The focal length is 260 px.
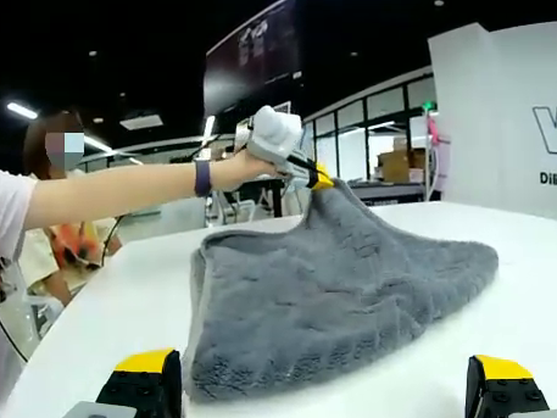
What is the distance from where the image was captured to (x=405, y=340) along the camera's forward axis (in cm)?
14.4

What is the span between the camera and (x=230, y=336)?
13.7 centimetres

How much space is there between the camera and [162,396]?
6.6 cm

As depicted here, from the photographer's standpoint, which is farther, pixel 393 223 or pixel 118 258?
pixel 393 223

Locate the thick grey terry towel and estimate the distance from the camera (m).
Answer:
(329, 288), 0.210 m

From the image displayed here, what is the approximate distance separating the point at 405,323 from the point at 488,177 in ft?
8.431

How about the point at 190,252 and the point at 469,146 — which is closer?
the point at 190,252

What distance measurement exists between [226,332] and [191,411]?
0.055 metres

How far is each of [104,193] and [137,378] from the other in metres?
0.348

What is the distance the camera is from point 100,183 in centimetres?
33.0

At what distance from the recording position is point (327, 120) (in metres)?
5.322

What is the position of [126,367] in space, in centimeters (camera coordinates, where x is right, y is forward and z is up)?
(-6.6, 7.8, -6.1)

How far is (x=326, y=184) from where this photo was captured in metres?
0.456

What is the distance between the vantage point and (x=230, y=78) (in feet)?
2.976

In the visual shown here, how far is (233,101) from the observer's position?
92.2 cm

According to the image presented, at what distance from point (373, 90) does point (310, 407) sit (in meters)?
4.637

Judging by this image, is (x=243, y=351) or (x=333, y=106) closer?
(x=243, y=351)

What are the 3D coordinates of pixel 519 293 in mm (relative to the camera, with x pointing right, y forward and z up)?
(242, 166, -79)
